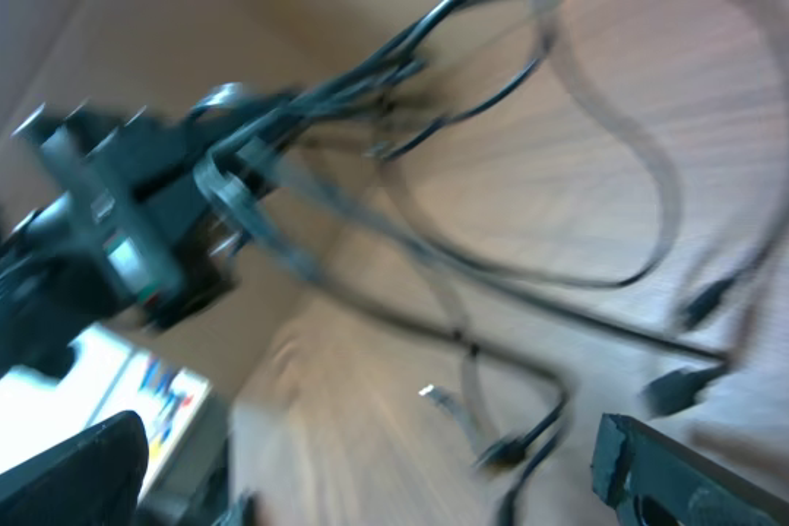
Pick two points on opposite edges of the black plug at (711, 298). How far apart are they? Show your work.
Physical size ≈ 3.4 cm
Endpoints: (680, 326), (736, 277)
Size in pixels = √((736 - 680)² + (326 - 277)²) = 74 px
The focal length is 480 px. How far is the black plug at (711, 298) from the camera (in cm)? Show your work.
Depth = focal length · physical size / size in pixels = 480 · 3.4 / 74 = 22.1 cm
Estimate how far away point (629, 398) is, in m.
0.236
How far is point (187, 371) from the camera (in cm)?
95.0
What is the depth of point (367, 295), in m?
0.626
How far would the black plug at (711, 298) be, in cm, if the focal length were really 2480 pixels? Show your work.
Depth = focal length · physical size / size in pixels = 2480 · 3.4 / 74 = 113.9 cm
